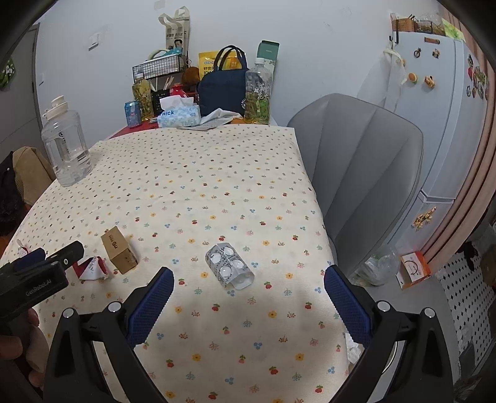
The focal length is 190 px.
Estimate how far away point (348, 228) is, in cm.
52.8
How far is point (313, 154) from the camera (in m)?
0.600
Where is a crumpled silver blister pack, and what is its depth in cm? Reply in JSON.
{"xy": [228, 267], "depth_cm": 16.5}
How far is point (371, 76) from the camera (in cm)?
70.0
